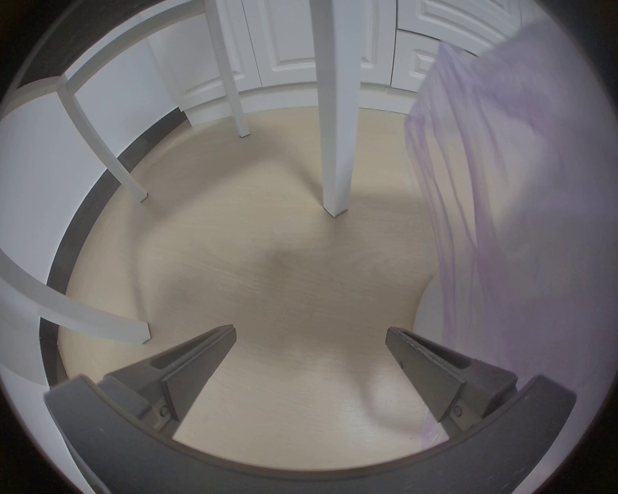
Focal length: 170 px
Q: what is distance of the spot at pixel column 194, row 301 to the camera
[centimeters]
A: around 18.2 cm
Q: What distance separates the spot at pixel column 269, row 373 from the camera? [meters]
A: around 0.139 m
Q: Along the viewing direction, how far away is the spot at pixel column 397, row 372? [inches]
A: around 5.0 in
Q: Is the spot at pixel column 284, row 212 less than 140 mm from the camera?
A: no
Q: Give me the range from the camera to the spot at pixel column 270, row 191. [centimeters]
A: around 25.9 cm
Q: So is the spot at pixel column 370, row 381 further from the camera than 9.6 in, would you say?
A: no
